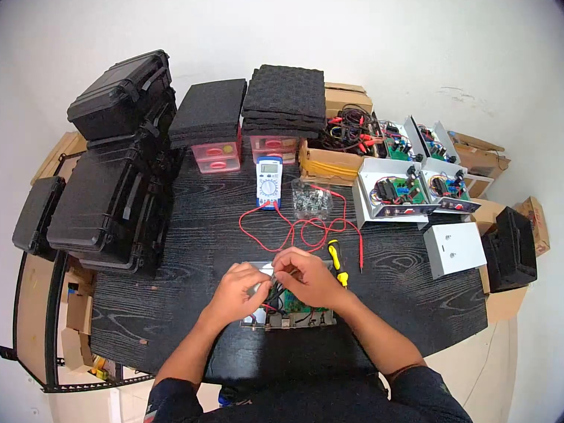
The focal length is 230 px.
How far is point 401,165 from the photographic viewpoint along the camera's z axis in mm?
601

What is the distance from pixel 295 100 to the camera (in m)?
0.508

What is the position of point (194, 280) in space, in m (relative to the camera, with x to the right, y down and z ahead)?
(-0.219, 0.172, 0.519)

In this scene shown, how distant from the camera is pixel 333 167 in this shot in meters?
0.604

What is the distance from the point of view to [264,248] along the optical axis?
1.869 ft

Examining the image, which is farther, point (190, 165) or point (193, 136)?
point (190, 165)

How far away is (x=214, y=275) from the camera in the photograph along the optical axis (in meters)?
0.530

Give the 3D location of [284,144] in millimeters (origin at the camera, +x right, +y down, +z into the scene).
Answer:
(7, -192, 638)

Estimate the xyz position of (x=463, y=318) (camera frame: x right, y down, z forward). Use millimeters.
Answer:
(530, 310, 446)

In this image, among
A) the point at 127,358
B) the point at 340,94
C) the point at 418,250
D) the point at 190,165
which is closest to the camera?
the point at 127,358

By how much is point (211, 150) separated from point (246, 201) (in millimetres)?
181

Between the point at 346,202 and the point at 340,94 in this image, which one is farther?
the point at 340,94

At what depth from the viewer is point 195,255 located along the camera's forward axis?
1.815ft

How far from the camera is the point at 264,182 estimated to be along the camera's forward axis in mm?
591

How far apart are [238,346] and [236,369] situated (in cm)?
5.8

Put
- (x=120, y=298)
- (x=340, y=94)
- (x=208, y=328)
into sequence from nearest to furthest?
(x=208, y=328), (x=120, y=298), (x=340, y=94)

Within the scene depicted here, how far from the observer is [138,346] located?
1.364 ft

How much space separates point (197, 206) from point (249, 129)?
264 millimetres

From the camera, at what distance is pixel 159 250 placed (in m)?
0.535

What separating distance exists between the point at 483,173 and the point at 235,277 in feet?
6.336

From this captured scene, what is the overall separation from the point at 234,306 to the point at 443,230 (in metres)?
0.575

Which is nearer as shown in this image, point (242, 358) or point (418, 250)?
point (242, 358)

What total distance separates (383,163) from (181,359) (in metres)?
0.685
